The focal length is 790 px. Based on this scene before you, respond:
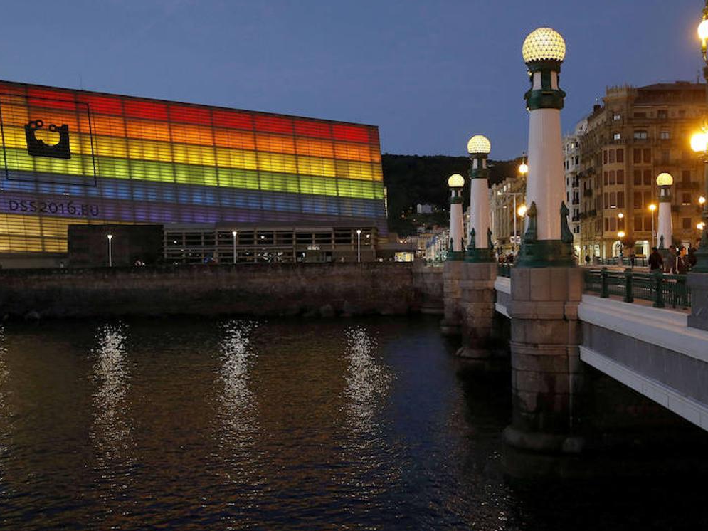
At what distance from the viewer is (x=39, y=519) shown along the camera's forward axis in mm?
18219

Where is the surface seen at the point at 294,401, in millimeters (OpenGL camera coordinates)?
(-2331, -5383, -31271)

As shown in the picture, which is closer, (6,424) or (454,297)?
(6,424)

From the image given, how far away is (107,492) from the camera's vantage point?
19985mm

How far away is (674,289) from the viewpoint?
574 inches

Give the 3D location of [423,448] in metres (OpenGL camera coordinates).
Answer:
(2.05, -5.38, -23.21)

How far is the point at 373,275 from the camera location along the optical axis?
77466 millimetres

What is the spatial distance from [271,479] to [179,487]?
2.33m

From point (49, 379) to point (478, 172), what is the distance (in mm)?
23144

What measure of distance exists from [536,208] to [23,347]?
43.9m

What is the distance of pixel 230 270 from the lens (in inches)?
3131

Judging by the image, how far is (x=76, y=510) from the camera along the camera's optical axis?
18709 mm

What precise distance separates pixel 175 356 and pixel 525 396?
31.1m

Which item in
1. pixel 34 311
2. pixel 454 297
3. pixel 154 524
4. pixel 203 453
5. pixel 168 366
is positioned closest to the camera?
pixel 154 524

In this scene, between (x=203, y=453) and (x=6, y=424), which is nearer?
(x=203, y=453)

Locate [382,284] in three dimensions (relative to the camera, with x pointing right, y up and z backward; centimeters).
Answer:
(279, -184, -7704)

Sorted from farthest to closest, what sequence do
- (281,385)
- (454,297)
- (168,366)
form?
(454,297) > (168,366) > (281,385)

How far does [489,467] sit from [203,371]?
22.7 metres

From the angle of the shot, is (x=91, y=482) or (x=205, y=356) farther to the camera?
(x=205, y=356)

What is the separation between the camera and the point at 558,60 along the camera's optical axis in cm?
1985

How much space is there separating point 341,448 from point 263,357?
71.4ft

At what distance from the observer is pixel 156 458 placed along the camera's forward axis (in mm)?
23071

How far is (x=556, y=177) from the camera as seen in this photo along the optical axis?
19943 millimetres
